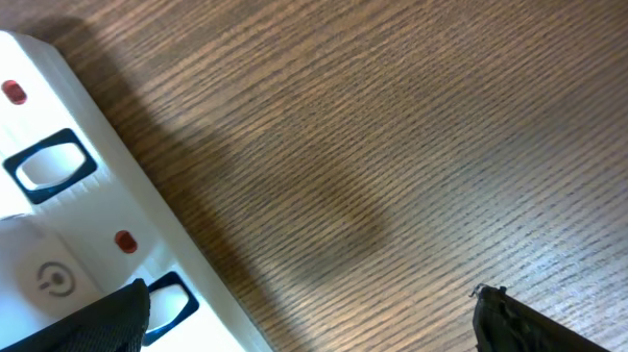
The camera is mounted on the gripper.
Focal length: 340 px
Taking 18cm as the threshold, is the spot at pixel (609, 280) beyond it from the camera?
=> no
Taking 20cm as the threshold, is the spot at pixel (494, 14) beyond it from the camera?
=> no
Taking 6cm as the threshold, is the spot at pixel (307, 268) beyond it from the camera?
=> yes
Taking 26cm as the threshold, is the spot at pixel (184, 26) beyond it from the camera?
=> no
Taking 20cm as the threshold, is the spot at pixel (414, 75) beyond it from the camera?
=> no
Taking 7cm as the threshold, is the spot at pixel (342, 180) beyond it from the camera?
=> yes
